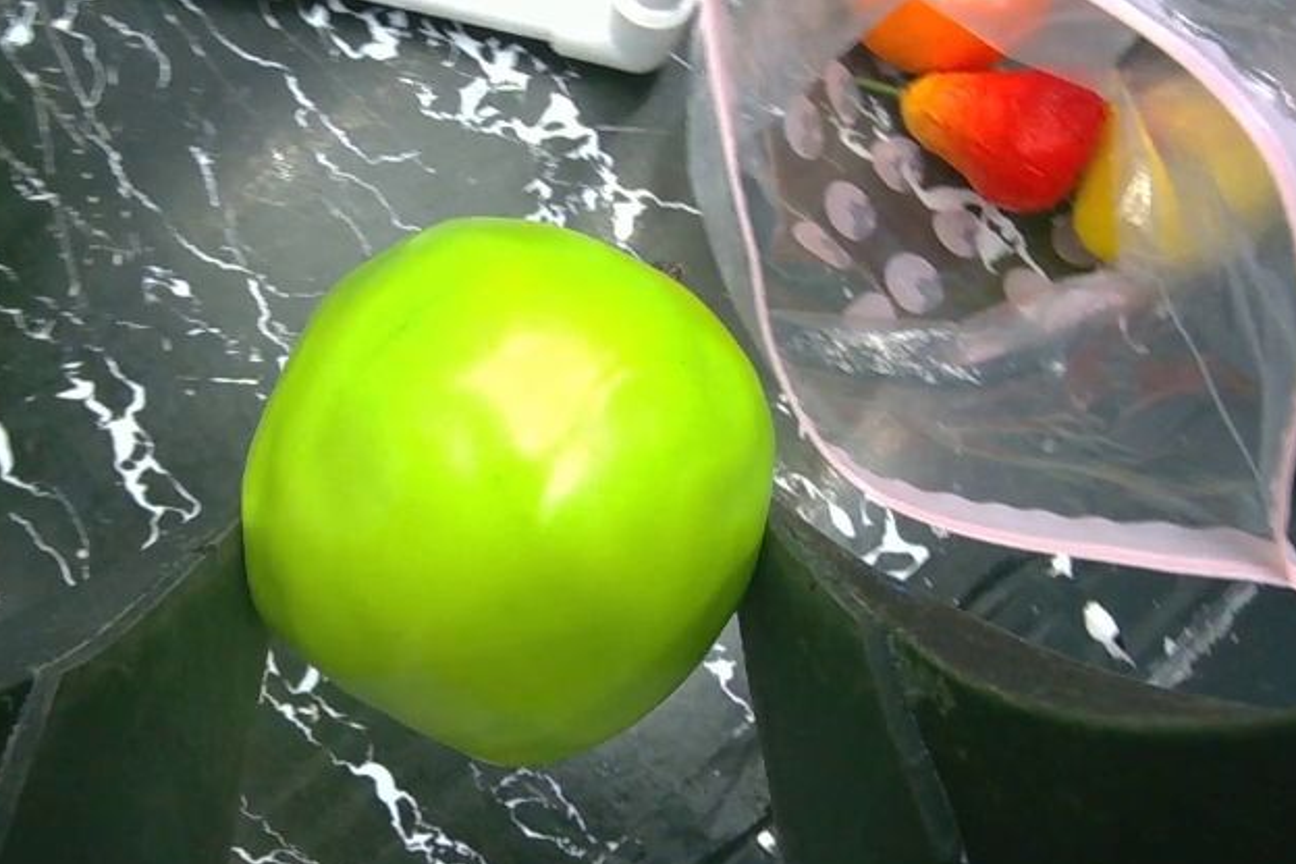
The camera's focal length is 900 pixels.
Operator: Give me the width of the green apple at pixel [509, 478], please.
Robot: 6.9 centimetres
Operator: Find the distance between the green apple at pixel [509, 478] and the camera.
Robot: 10.4 centimetres
